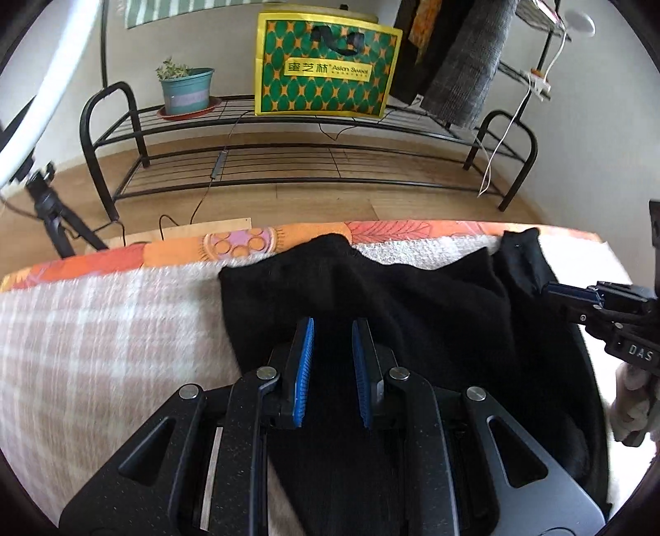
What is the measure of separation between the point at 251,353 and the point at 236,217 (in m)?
0.564

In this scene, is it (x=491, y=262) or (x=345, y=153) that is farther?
(x=345, y=153)

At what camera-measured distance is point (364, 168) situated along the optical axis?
2.709 feet

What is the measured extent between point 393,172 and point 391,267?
2.571 ft

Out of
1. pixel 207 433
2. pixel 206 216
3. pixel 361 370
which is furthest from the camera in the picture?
pixel 206 216

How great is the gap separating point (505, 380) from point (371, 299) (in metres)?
0.094

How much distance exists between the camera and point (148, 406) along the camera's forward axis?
8.3 cm

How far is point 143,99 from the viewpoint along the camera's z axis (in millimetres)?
584

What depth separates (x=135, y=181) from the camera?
2.074 ft

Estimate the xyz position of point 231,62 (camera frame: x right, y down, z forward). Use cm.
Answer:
(-33.5, -65.7, 60.6)

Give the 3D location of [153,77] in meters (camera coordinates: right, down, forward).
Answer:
(-0.634, -0.646, 0.549)

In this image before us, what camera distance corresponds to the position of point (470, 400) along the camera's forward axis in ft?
0.200

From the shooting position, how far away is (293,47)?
0.396m

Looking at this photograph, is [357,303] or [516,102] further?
[516,102]

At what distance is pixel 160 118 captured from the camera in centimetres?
48.5

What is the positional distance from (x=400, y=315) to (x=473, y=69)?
22.17 inches

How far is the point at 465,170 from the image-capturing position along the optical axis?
3.435ft

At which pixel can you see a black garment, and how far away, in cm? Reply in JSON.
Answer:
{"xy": [412, 313], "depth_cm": 13.7}
